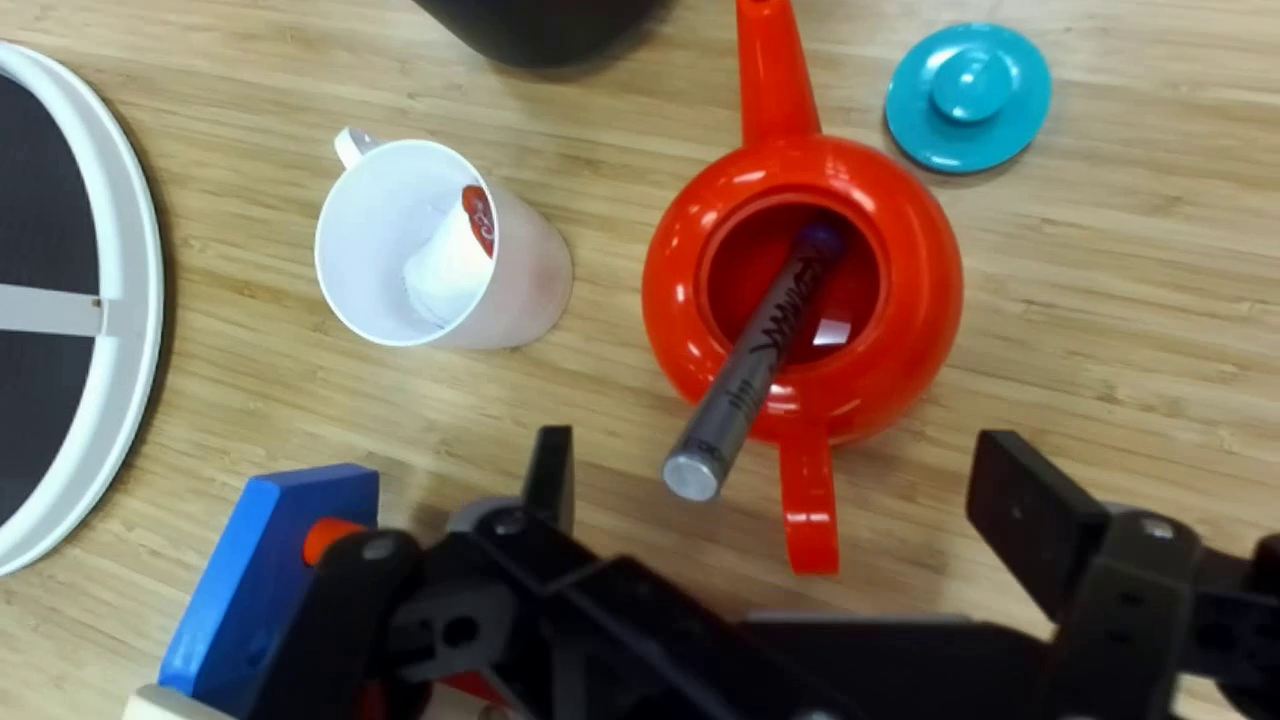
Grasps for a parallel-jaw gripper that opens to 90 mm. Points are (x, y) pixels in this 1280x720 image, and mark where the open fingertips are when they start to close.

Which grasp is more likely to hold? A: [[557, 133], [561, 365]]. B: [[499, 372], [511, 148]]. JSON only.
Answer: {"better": "B", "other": "slips"}

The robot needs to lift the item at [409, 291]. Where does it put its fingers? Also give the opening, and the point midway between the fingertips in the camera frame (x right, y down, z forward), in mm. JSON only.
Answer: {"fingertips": [[437, 369], [505, 158]], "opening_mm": 90, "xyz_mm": [-69, -40, 298]}

